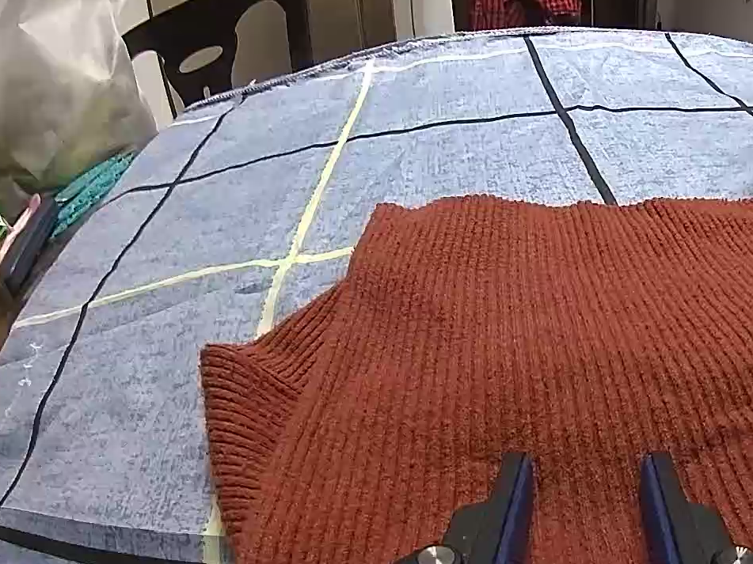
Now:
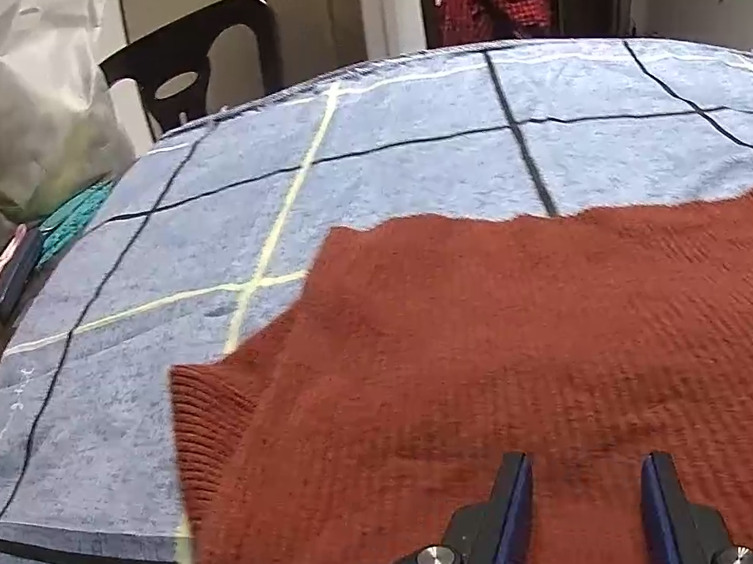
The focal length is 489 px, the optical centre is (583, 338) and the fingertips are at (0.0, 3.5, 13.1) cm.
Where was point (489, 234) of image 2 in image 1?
[547, 219]
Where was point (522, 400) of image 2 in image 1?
[601, 396]
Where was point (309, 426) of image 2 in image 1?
[362, 417]
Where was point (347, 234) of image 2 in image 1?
[396, 211]
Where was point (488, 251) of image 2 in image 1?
[547, 236]
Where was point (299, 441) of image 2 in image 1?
[351, 433]
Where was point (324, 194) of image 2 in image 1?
[361, 172]
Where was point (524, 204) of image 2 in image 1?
[578, 191]
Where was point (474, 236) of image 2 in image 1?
[531, 220]
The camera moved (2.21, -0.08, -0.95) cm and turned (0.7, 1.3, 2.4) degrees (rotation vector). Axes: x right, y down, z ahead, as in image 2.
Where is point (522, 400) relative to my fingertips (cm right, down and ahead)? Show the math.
In image 1: (601, 396)
Lens distortion: small
Without the rotation = (601, 396) rotated by (-0.7, -1.3, -2.4) degrees = (592, 401)
Shift in x = 592 - 522 = 70 px
Pixels from centre = 592 - 583 = 9 px
Depth = (focal length · move right - pixels from centre · move ahead) / shift = (489 · 2.21 - 9 · (-0.95)) / 70 = (1080.69 - (-8.55)) / 70 = 1089.24 / 70 = 15.6 cm
Right of the camera = (x - centre x) · depth / focal length = (522 - 583) · 15.6 / 489 = -1.9 cm
Down from the camera = (y - centre y) · depth / focal length = (400 - 338) · 15.6 / 489 = 2.0 cm
Offset = (right, down, depth) - fingertips = (-1.9, 2.0, 15.6) - (0.0, 3.5, 13.1) = (-1.9, -1.5, 2.5) cm
Between the fingers? no
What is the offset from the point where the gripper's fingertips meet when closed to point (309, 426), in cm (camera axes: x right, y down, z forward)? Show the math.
In image 1: (362, 417)
Lens distortion: too large to triangulate
Estimated depth ≈ 13.9 cm
Right of the camera ≈ -8.9 cm
Down from the camera ≈ 2.9 cm
Offset = (right, down, depth) - fingertips = (-8.9, 2.9, 13.9) - (0.0, 3.5, 13.1) = (-8.9, -0.6, 0.8) cm
Between the fingers? no
